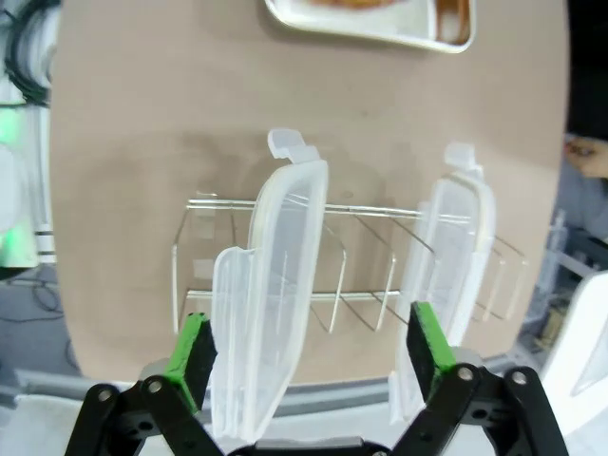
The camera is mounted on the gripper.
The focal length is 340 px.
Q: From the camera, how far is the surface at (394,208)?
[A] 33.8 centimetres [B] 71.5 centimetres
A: A
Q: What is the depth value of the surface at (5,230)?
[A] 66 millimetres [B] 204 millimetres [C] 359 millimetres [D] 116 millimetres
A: C
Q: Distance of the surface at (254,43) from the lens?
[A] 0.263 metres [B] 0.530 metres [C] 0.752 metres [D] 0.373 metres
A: A
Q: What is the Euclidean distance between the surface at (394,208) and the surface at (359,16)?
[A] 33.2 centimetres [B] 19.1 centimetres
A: B
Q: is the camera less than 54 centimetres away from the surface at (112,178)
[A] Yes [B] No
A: A
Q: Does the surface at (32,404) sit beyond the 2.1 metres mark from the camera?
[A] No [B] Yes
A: A
